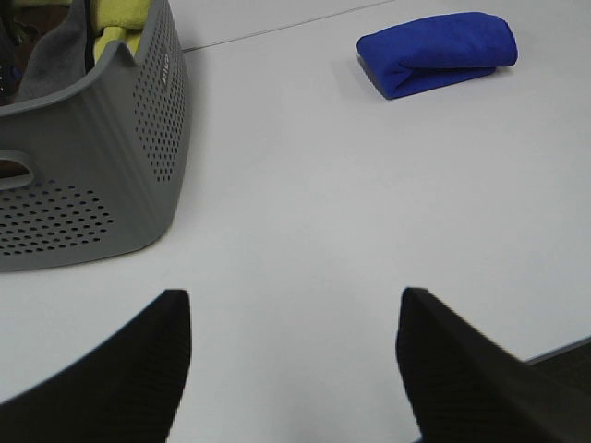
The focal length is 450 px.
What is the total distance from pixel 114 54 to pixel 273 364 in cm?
26.7

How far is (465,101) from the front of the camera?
55.1 centimetres

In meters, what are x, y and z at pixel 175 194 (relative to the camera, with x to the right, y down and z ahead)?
(-0.125, -0.008, 0.484)

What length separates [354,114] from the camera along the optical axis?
55.5 cm

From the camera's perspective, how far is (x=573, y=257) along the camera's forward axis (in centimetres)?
40.3

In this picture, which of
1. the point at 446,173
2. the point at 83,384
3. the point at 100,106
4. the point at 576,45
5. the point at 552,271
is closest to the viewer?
the point at 83,384

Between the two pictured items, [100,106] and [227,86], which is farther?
[227,86]

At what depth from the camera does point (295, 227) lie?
453 mm

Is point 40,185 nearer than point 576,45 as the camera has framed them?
Yes

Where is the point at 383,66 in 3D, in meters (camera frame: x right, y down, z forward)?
(0.108, -0.161, 0.548)

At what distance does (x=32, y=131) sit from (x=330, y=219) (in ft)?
0.869

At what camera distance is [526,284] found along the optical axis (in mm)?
391

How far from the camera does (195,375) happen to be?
0.367 meters

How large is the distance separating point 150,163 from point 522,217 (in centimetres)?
35.0

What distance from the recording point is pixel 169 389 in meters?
0.102

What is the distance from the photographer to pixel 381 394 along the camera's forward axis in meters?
0.344

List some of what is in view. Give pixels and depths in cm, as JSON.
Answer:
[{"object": "grey cloth", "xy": [50, 65], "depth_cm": 46.3}]

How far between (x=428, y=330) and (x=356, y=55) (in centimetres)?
58.7
